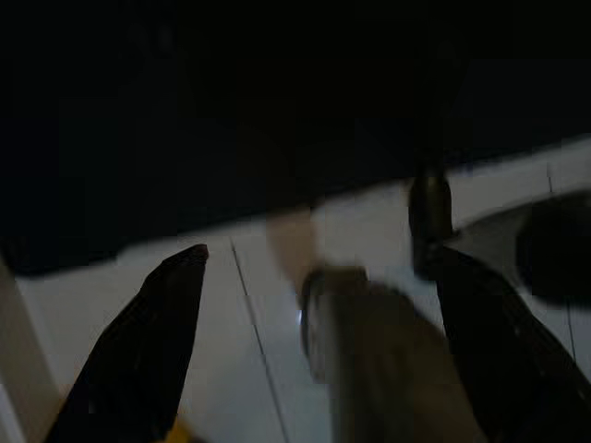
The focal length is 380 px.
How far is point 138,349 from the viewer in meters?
0.071

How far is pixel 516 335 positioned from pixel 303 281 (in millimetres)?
548

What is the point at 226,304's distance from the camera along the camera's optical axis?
62.3cm

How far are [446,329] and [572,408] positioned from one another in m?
0.038

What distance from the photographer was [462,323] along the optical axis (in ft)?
0.302

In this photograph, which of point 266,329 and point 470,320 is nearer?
point 470,320

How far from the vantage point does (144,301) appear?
0.080 m

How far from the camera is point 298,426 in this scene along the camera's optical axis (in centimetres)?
67.5

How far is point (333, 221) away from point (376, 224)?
0.073 meters

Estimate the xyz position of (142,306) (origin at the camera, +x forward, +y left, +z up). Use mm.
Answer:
(79, 33, -18)

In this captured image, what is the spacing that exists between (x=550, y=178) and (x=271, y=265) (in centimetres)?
44.0

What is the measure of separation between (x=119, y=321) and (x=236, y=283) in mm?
550

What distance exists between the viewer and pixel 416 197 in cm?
56.9

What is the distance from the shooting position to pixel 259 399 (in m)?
0.660

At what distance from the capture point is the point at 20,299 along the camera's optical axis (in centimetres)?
52.0

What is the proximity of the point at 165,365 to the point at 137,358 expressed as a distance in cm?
1.2

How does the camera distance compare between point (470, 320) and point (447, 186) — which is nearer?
point (470, 320)

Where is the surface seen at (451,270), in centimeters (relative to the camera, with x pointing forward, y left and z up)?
(9.8, -4.0, -1.3)

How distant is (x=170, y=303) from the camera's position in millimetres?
84

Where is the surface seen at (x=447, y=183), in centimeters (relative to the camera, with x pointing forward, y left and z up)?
(55.3, -21.9, 5.5)
